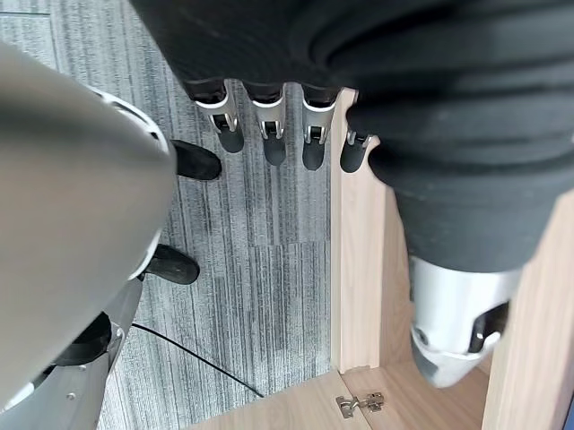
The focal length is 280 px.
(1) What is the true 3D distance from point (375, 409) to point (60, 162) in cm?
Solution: 66.7 centimetres
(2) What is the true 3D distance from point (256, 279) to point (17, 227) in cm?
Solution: 58.7 centimetres
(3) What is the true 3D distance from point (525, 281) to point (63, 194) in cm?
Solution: 35.4 centimetres
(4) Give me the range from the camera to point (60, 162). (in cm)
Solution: 11.7 centimetres
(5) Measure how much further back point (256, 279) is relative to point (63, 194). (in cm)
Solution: 55.5 centimetres
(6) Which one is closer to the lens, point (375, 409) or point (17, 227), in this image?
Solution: Point (17, 227)
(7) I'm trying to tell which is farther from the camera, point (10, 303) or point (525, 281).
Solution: Point (525, 281)
